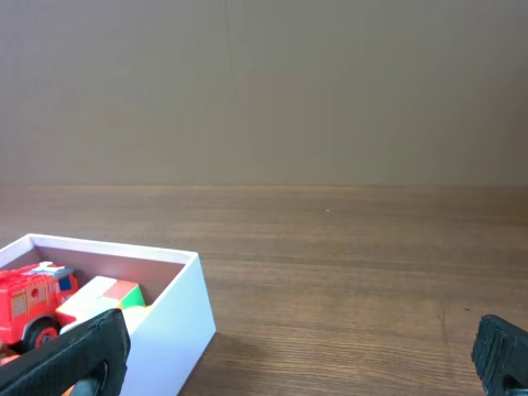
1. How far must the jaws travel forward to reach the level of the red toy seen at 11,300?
Something like 14.1 cm.
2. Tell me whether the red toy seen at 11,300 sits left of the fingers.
Yes
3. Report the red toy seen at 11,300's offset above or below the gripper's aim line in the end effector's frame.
Move 11.5 cm down.
